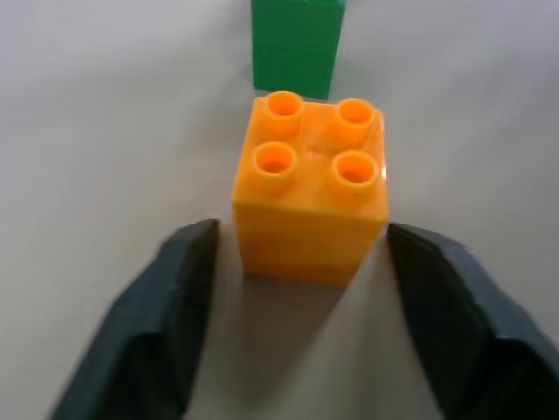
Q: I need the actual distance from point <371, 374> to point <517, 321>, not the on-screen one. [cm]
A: 3.5 centimeters
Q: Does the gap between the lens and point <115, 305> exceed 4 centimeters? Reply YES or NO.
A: YES
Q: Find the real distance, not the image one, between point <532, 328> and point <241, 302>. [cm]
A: 6.3 centimeters
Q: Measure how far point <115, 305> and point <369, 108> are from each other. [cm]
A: 7.0 centimeters
